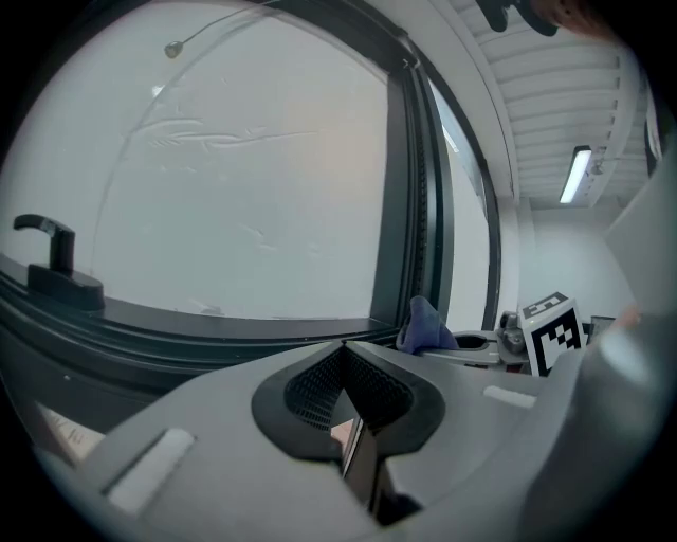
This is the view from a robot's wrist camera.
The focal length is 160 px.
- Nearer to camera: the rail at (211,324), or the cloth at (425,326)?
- Should be the rail.
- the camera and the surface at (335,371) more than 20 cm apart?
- no
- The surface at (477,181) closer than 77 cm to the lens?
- no
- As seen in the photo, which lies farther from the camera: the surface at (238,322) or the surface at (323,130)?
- The surface at (323,130) is the more distant one.
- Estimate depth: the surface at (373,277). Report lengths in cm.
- 26.9 cm.
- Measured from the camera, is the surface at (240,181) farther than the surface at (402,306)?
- no
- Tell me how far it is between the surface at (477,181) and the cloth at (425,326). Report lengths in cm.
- roughly 186.5 cm
